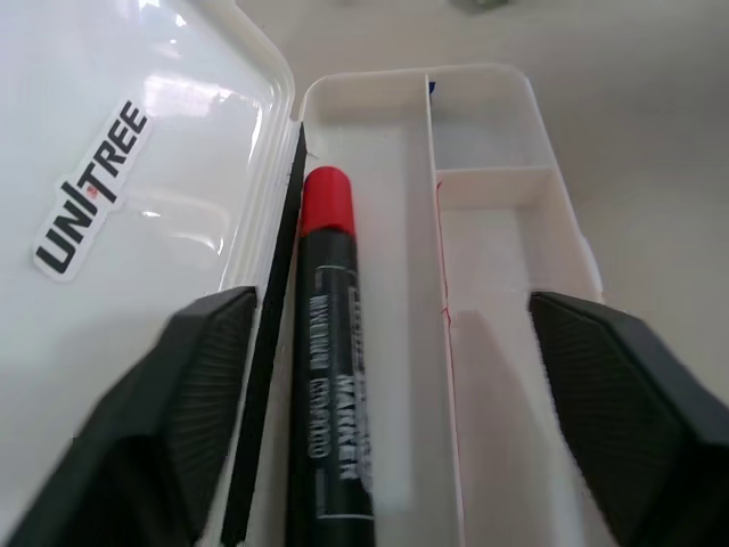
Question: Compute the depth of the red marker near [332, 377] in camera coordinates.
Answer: Approx. 0.102 meters

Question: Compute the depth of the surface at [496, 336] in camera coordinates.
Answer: Approx. 0.121 meters

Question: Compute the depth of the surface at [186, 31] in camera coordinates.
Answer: Approx. 0.131 meters

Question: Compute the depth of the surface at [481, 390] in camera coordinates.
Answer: Approx. 0.112 meters

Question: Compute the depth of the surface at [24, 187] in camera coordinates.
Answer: Approx. 0.083 meters

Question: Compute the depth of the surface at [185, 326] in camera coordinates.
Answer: Approx. 0.079 meters

